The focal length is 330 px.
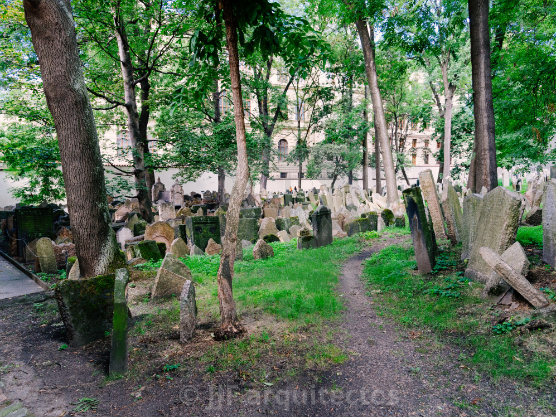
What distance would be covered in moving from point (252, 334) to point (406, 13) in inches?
435

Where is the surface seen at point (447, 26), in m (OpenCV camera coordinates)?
(4.99, -5.35, 9.59)

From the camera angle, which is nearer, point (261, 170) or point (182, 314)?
point (182, 314)

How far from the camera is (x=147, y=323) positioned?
410cm

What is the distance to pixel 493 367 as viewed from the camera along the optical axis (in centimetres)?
267

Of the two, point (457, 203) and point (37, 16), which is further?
point (457, 203)

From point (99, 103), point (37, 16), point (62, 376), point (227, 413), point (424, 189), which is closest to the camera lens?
point (227, 413)

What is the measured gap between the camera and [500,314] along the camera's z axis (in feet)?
11.1

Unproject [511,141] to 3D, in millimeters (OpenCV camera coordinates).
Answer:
(9304, -2652, 12899)

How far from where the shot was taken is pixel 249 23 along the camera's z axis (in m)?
3.85

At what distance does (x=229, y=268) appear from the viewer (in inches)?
147

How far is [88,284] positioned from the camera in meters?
3.73

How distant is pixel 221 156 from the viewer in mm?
12921

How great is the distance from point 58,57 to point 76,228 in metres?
2.16

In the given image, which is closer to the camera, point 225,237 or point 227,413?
point 227,413

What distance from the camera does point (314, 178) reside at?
31.4m

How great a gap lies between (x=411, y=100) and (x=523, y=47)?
19930 millimetres

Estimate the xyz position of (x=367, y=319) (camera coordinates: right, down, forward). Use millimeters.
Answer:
(1083, 1346, 3984)

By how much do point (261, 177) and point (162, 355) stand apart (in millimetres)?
23036

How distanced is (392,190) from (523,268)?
1008 cm

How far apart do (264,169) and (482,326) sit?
16.9 m

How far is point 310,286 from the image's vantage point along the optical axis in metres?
5.06

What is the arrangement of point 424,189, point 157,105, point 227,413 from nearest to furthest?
point 227,413
point 424,189
point 157,105
